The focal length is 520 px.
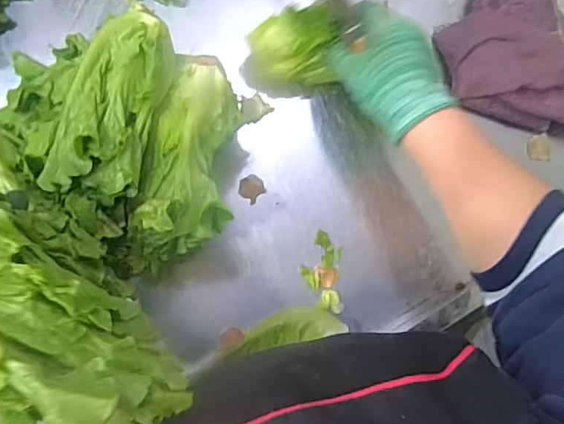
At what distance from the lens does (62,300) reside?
0.877ft

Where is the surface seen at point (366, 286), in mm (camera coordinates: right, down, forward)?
(81, 73, 503)

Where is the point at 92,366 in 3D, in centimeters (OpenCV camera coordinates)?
(-9.4, 7.7, 25.7)

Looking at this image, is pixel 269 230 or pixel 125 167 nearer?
pixel 125 167

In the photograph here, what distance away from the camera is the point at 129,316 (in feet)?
1.027

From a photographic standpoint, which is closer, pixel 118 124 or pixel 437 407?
pixel 437 407

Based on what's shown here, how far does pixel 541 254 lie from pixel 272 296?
0.235 m

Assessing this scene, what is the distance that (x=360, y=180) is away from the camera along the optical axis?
0.507m

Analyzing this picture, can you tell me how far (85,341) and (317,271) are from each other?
257 millimetres

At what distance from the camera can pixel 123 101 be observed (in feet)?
1.307

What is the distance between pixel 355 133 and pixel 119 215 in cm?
23.4

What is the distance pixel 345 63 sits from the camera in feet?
1.395

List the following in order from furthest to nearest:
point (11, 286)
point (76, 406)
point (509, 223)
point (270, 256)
point (270, 256) > point (509, 223) > point (11, 286) > point (76, 406)

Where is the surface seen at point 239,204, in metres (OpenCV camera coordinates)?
(-0.040, -0.006, 0.487)

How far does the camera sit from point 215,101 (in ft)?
1.365

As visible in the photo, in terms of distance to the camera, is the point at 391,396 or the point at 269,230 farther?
the point at 269,230

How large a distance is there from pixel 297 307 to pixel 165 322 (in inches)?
5.13

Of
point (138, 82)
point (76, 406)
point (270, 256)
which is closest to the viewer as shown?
point (76, 406)

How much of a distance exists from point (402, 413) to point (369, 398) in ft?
0.060

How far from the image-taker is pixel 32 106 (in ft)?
1.426

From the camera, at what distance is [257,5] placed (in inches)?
26.12

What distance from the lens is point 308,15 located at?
17.94 inches

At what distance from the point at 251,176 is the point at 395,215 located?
0.479ft
